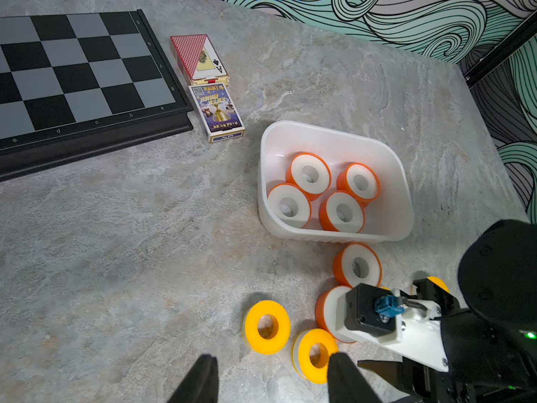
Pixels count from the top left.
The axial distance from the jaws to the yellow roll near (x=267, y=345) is 14.3 centimeters.
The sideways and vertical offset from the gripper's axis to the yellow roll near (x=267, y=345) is 0.8 centimeters to the left and 17.4 centimeters down.
